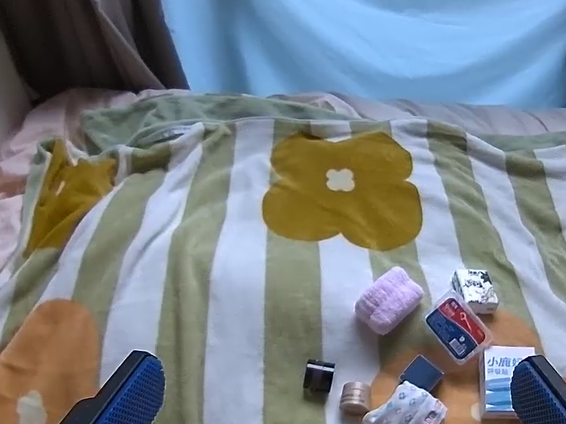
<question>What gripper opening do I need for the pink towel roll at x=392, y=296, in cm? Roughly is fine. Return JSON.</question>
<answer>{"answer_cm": 8}</answer>
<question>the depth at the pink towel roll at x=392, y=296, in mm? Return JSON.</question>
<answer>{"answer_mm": 504}</answer>
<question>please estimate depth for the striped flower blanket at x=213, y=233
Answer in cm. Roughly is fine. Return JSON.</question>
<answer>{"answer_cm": 59}</answer>
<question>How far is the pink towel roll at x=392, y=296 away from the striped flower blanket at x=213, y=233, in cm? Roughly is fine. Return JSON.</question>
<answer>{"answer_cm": 28}</answer>
